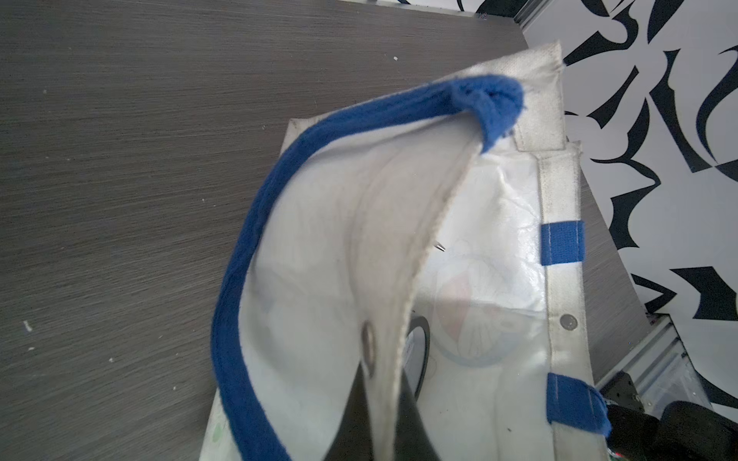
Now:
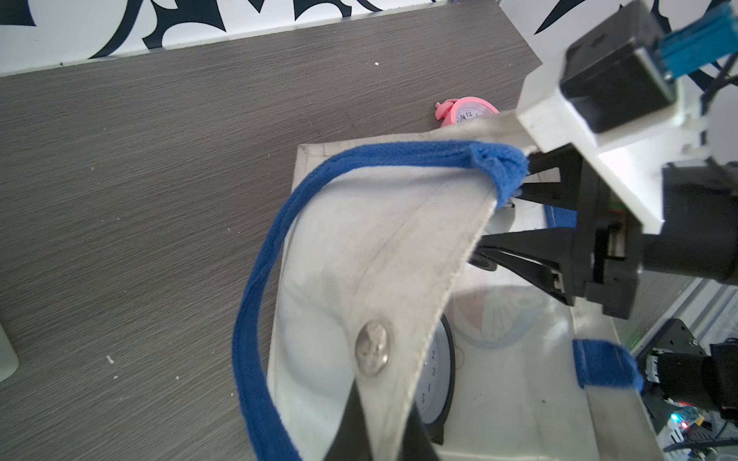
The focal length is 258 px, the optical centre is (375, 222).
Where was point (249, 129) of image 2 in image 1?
[246, 93]
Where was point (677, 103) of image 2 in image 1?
out of view
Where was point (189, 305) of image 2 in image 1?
[140, 277]
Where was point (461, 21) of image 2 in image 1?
[485, 38]
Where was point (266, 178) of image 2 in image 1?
[256, 152]
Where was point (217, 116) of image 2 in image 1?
[211, 69]
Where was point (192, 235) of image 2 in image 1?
[158, 198]
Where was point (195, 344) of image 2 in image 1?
[141, 324]
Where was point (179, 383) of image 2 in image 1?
[112, 366]
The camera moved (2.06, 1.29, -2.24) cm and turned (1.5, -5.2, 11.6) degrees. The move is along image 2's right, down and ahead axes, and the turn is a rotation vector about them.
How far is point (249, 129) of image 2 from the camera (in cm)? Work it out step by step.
In image 1: (246, 93)
Lens distortion: small, but non-square pixels can throw off triangulation
Depth by eye ≈ 38.5 cm
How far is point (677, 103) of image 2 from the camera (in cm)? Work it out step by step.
In image 1: out of view, so can't triangulate
Depth by eye ≈ 9.1 cm
